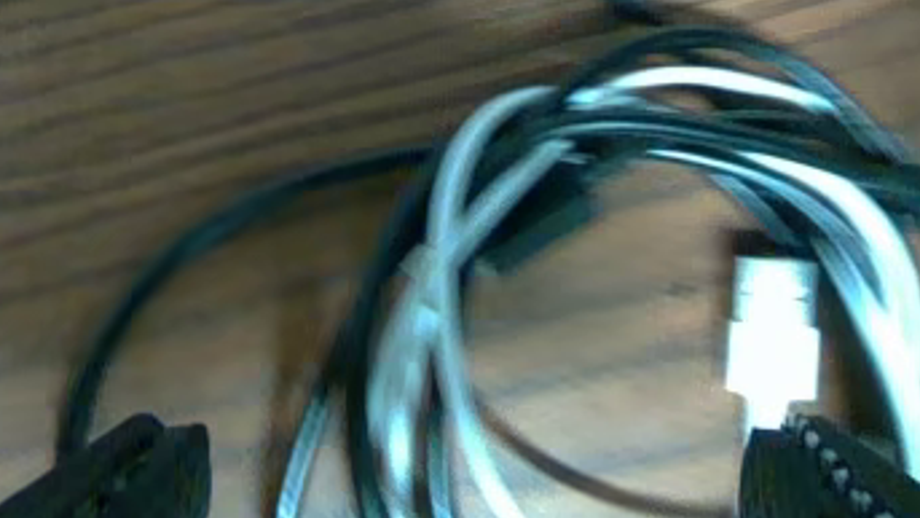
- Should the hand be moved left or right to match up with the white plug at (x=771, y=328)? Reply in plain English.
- Should be right.
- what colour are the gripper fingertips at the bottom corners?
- black
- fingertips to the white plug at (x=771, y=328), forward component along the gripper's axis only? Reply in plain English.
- Roughly 6.8 cm.
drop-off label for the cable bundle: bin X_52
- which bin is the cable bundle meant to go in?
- X_52
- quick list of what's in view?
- tangled cables, a cable connector, gripper fingertips
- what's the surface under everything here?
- brown wood-grain surface
